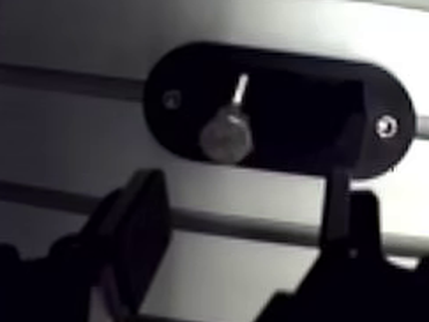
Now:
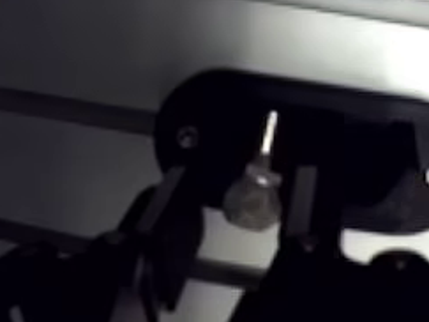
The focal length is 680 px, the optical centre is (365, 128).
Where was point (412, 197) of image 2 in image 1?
[364, 146]
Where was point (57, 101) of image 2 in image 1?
[60, 77]
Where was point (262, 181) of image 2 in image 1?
[233, 119]
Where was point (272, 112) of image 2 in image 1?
[243, 75]
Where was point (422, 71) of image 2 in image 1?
[375, 40]
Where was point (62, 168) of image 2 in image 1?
[64, 135]
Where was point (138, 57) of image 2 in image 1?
[132, 35]
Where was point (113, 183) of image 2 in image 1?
[110, 146]
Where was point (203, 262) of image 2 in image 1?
[189, 217]
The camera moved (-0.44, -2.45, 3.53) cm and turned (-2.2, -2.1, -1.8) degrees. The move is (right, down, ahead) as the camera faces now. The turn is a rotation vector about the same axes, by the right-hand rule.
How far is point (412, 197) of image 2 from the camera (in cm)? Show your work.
Same point in image 1: (364, 146)
Lens distortion: small
With the camera's turn undone = (364, 146) rotated by (2.2, 2.1, 1.8) degrees = (389, 120)
Parallax in y = 120 - 197 = -77 px
Pixels from centre = 120 - 128 = -8 px
Depth = (focal length · move down - pixels from centre · move ahead) / parallax = (680 · (-2.45) - (-8) · 3.53) / (-77) = (-1666 - (-28.24)) / (-77) = -1637.76 / (-77) = 21.3 cm
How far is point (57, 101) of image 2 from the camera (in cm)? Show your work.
Same point in image 1: (60, 77)
Lens distortion: too large to triangulate
Estimated depth ≈ 22.1 cm
